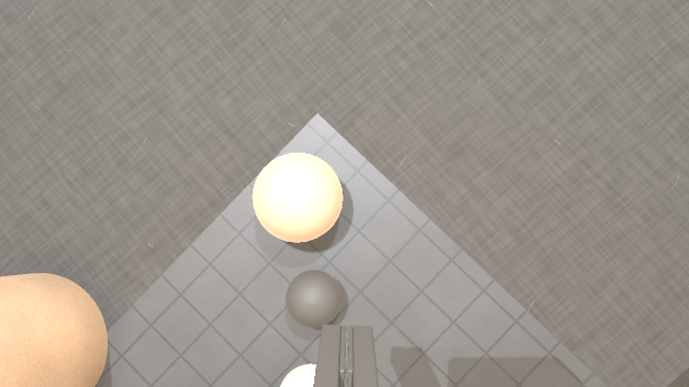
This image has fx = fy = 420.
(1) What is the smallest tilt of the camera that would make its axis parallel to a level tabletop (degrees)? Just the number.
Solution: 86
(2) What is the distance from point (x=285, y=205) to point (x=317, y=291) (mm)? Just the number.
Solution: 69
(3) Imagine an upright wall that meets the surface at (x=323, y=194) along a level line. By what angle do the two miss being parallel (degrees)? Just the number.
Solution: 49
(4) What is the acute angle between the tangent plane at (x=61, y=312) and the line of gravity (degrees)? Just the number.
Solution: 3
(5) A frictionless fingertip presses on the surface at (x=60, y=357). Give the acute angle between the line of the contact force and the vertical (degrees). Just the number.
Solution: 87
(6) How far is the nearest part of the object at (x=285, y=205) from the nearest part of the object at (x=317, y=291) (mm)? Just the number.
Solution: 24
